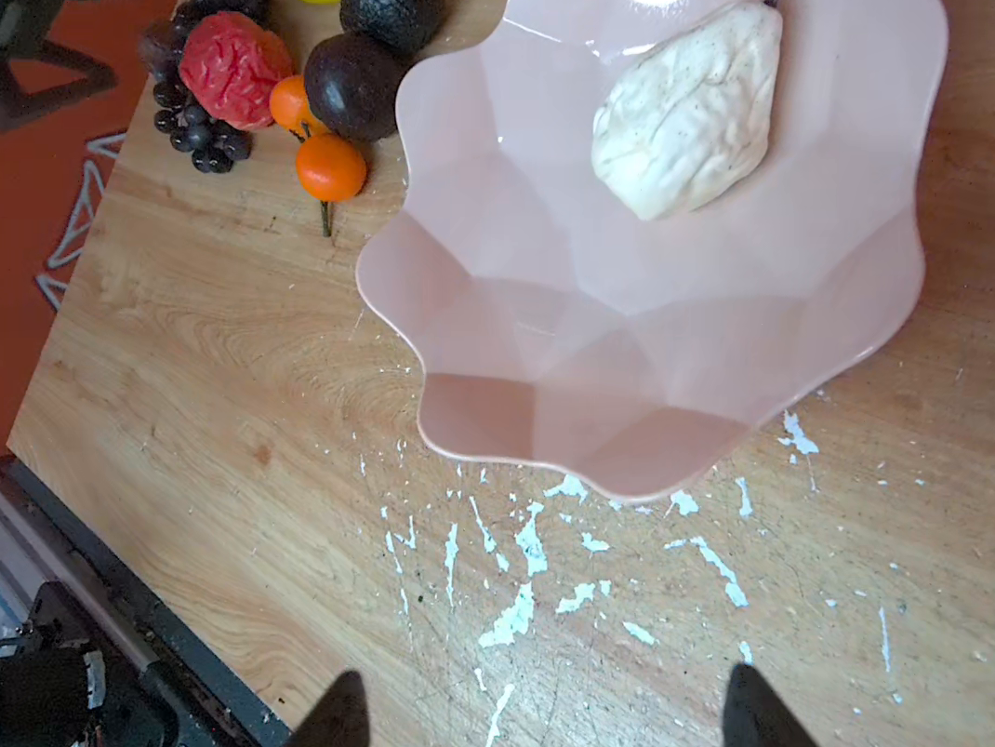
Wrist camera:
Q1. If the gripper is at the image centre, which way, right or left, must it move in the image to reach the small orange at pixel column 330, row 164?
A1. left

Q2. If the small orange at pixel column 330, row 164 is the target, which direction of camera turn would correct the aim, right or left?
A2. left

